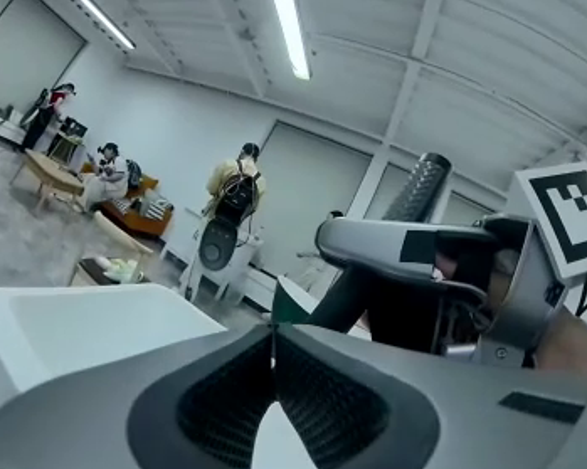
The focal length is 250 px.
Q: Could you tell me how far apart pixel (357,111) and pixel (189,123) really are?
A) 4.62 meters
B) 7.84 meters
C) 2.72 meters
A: C)
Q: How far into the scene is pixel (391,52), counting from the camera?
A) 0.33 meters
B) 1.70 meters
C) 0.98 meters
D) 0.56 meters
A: B)
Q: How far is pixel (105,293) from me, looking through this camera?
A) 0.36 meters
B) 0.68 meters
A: B)
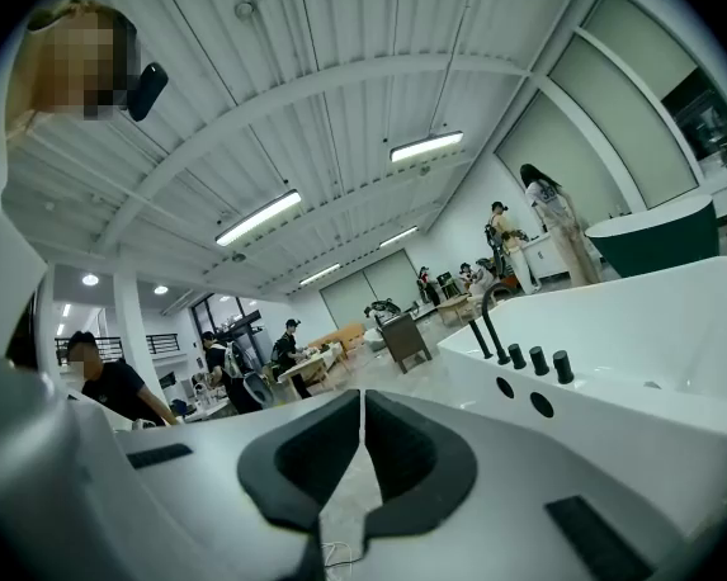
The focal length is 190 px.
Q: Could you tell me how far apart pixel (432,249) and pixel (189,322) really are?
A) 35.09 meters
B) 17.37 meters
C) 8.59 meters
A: C)
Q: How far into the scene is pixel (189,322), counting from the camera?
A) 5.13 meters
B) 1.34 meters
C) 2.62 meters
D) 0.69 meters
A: A)
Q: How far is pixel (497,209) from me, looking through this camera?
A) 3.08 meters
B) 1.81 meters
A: A)
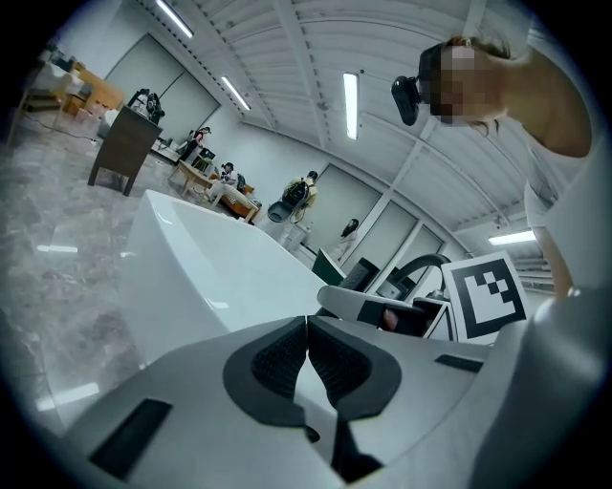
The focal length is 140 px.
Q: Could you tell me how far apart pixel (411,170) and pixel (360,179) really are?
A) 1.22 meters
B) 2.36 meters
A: A)
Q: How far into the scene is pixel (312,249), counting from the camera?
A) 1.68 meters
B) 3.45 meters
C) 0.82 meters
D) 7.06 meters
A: B)
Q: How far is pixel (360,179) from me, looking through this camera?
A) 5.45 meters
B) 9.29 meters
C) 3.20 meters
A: C)
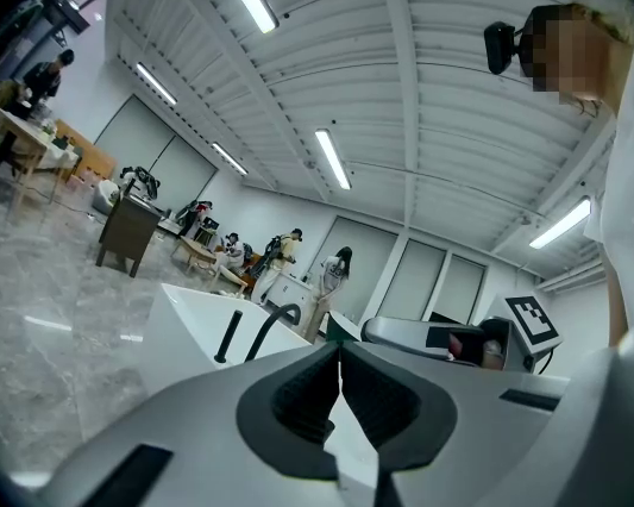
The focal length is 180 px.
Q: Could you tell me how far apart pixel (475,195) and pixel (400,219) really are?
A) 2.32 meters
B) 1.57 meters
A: B)
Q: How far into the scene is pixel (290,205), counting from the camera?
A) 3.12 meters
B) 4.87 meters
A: B)
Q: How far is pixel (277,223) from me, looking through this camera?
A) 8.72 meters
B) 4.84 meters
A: B)
